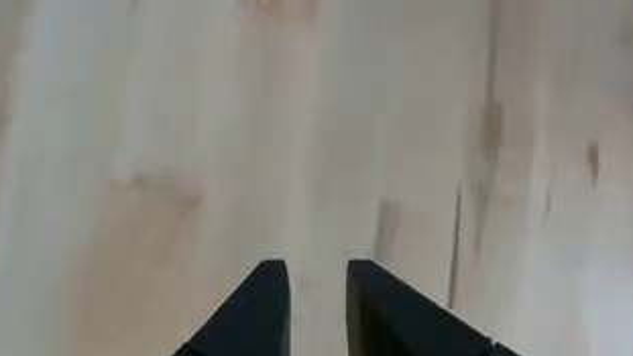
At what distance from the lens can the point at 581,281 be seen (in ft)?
1.208

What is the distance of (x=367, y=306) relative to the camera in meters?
0.090

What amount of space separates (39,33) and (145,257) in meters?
0.110

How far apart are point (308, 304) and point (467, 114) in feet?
0.434

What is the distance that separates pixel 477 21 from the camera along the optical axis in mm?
366

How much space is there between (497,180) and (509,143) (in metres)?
0.022

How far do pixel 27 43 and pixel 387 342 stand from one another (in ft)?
0.837

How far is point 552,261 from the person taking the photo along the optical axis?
0.363 m

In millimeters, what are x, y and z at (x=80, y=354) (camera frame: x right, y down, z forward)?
(-101, 75, 274)

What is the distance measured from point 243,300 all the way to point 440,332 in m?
0.026

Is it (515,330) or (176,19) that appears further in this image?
(515,330)

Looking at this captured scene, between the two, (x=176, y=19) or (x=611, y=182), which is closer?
(x=176, y=19)

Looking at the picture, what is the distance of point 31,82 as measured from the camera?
0.922 feet

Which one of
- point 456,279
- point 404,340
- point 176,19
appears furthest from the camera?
point 456,279

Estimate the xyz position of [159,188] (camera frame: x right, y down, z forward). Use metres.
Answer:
(-0.071, 0.005, 0.295)

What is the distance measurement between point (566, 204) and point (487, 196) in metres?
0.051

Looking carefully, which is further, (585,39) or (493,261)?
(585,39)

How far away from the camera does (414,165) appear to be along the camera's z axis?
341mm

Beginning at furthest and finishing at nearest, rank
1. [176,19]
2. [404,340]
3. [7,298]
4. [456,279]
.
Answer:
[456,279] > [176,19] > [7,298] > [404,340]

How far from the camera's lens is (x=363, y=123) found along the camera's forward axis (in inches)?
13.18

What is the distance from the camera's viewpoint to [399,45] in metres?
0.347

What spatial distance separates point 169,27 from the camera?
30.6cm

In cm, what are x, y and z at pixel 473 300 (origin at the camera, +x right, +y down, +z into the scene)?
(7.9, 6.2, 34.3)
